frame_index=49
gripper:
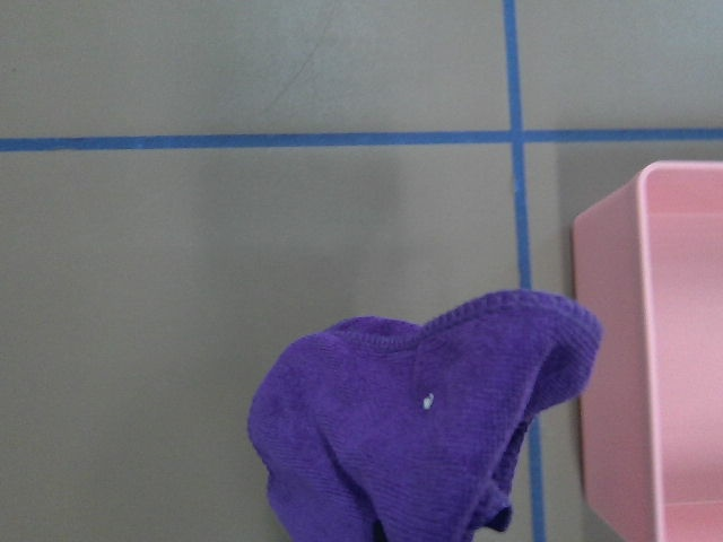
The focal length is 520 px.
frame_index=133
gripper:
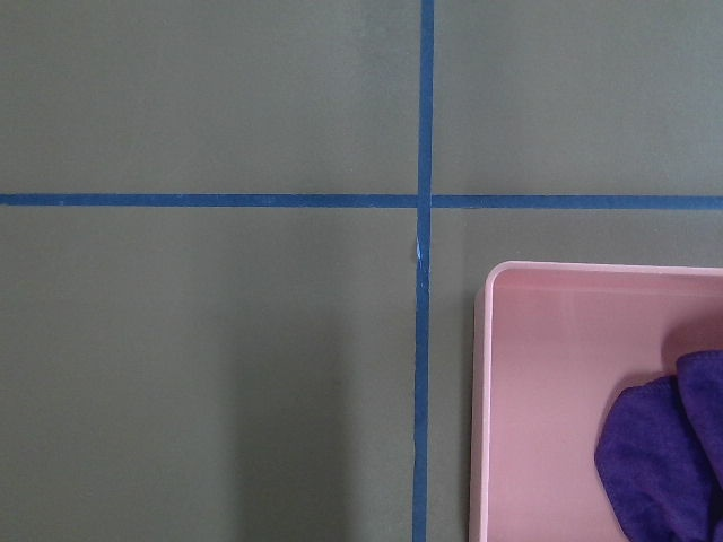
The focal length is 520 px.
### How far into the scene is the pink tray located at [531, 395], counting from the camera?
38.1 cm

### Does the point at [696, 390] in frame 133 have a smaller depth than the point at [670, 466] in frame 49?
yes

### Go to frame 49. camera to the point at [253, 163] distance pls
39.7 cm

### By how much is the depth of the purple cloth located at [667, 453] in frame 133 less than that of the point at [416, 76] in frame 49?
6.0 cm

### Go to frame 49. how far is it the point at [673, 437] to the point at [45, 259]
48.9 cm

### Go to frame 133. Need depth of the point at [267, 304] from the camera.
40.2 cm

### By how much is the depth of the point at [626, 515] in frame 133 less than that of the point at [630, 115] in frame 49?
6.2 cm

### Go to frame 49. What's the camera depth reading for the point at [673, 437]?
39.9 cm

